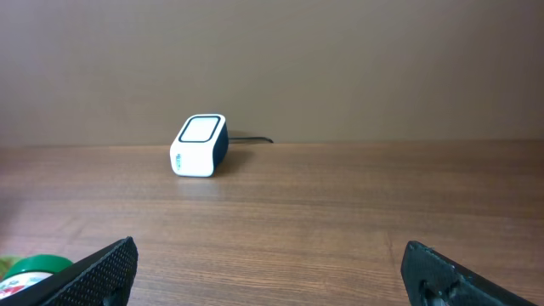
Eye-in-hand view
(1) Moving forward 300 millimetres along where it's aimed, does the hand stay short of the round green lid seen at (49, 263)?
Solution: No.
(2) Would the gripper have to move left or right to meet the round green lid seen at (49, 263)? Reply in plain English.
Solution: To center on the round green lid seen at (49, 263), the arm must translate left.
